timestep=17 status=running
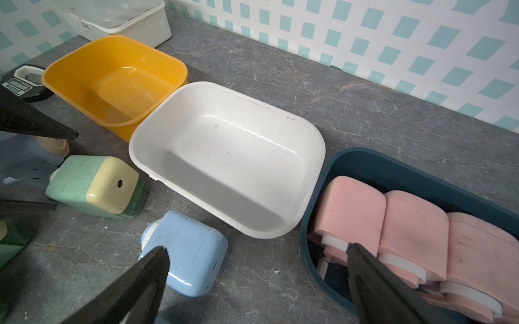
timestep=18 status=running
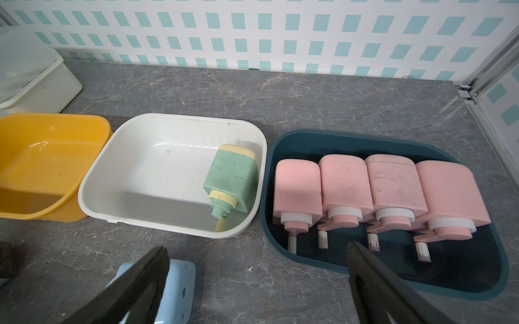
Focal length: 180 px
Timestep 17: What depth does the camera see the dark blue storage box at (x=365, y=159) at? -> ~9.4 inches
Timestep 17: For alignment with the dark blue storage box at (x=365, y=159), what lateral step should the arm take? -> right by 5.6 inches
